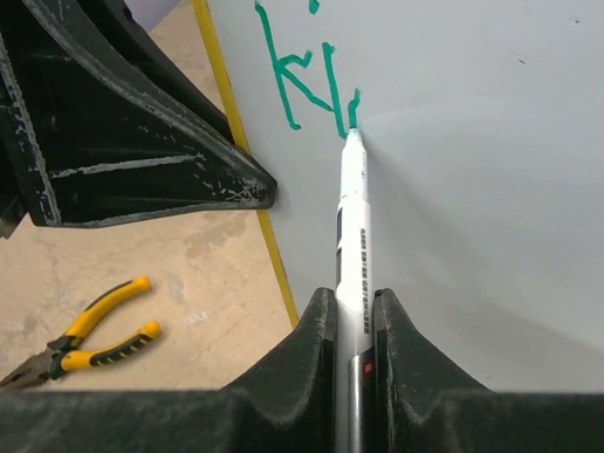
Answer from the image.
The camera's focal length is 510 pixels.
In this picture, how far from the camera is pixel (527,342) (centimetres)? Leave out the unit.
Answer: 19.5
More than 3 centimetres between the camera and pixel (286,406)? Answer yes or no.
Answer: Yes
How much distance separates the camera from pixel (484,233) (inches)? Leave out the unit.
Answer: 6.8
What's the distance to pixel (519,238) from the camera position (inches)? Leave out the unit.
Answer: 6.6
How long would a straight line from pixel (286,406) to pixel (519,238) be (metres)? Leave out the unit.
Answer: 0.124
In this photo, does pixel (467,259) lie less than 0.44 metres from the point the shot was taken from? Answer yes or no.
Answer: Yes
